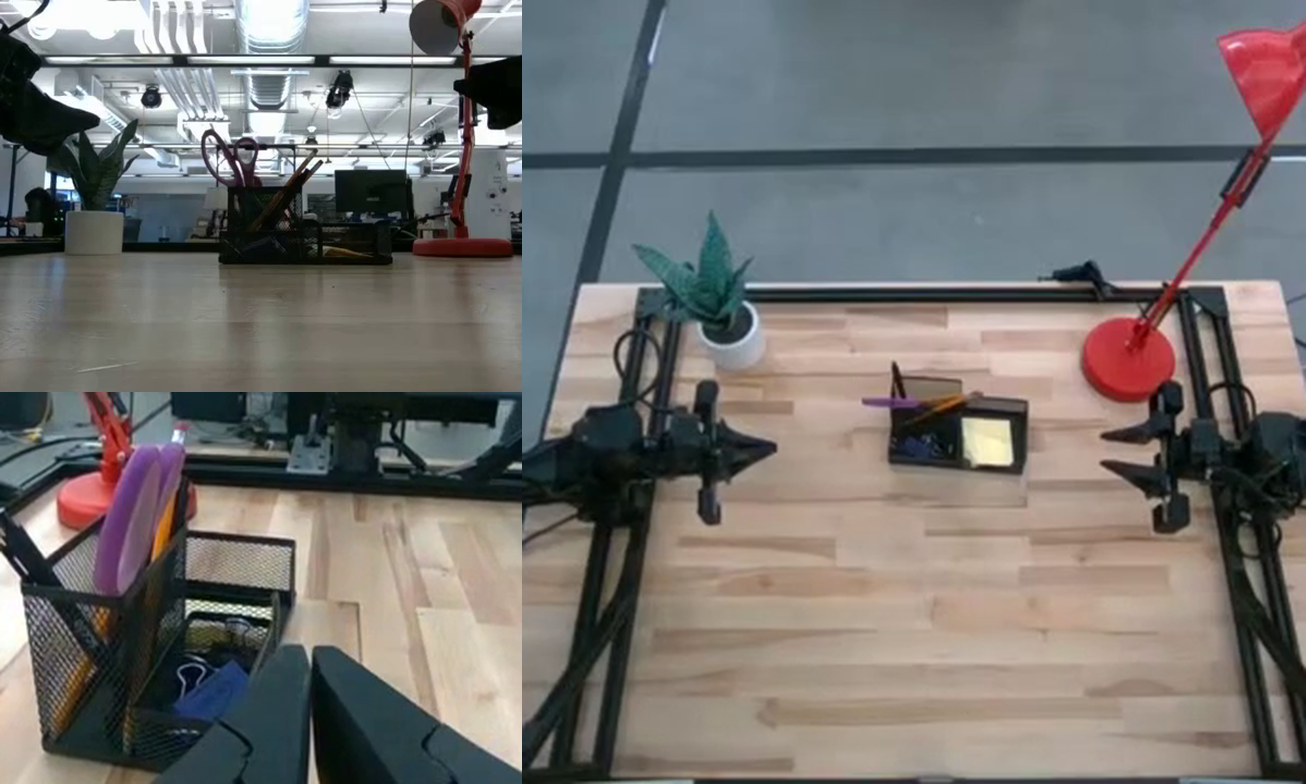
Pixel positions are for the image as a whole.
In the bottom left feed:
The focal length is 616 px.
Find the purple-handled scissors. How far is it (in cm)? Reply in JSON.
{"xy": [141, 519], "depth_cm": 25.9}
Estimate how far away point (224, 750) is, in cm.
6.8
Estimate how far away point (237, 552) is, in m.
0.495
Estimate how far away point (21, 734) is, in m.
0.351
